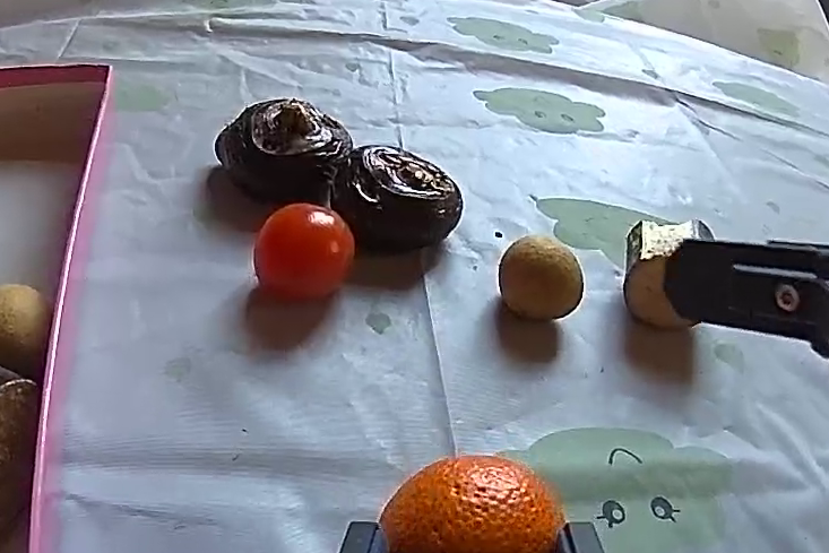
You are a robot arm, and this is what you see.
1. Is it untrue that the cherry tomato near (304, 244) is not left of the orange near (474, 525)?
Yes.
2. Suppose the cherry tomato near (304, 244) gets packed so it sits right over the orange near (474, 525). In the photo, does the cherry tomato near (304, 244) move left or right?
Right.
